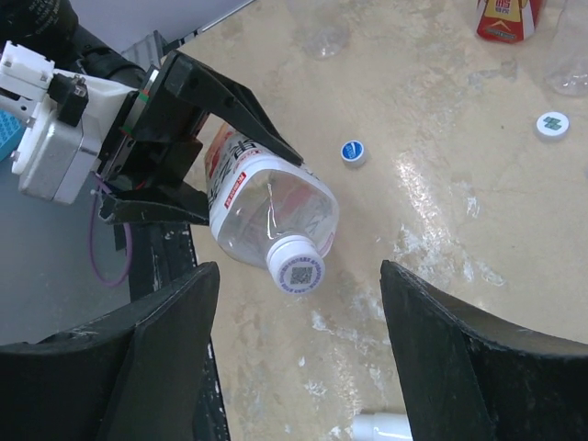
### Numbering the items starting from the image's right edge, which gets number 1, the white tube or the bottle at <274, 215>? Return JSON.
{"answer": "the white tube"}

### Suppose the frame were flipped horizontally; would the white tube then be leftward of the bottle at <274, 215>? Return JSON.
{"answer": "yes"}

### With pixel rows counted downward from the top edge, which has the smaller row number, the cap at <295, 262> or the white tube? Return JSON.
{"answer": "the cap"}

